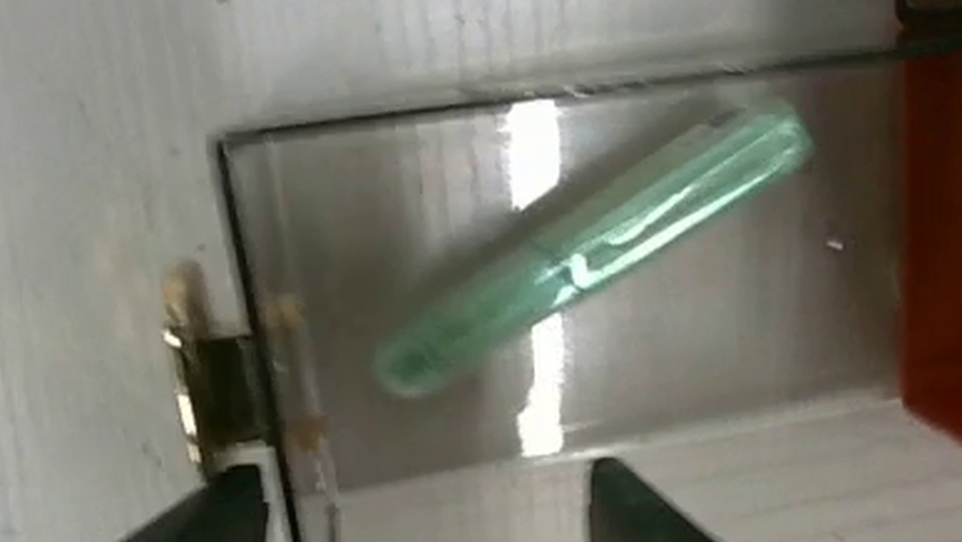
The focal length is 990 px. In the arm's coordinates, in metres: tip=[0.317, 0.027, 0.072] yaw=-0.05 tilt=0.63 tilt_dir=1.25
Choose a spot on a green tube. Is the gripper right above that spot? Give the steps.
Green tube: pixel (722, 160)
Where the gripper would land: (385, 391)
Gap right in the image ≈ 0.068 m
Gap up in the image ≈ 0.044 m
Image right, in the arm's axes = (cos(yaw), sin(yaw)) = (cos(-0.05), sin(-0.05)) = (0.999, -0.050)
Image up, in the arm's axes = (-sin(yaw), cos(yaw)) = (0.050, 0.999)
Move = gap right · image right + gap up · image up = 0.068 · (0.999, -0.050) + 0.044 · (0.050, 0.999) = (0.070, 0.041) m
Goal = tip + move = (0.317, 0.027) + (0.070, 0.041) = (0.387, 0.068) m
Distance to move = √(0.070² + 0.041²) = 0.081 m
Lined up (within 0.02 m)? 0.081 ≥ 0.02, so no
